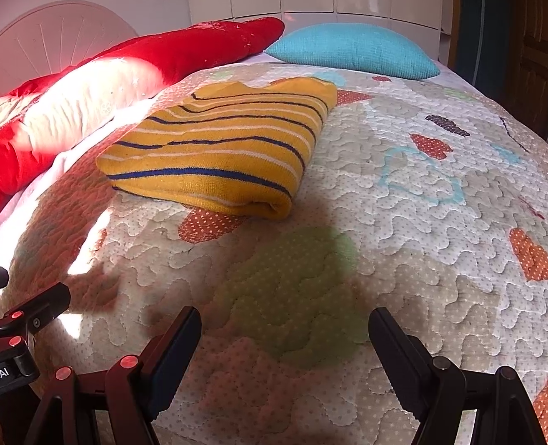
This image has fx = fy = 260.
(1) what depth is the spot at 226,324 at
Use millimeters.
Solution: 136 millimeters
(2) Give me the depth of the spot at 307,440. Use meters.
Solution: 0.089 meters
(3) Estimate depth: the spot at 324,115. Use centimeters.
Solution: 26.1 centimeters
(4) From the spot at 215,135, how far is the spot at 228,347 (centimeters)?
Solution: 17.0 centimeters
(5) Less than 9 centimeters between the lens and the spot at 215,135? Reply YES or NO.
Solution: NO
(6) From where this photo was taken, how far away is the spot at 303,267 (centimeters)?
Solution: 15.9 centimeters
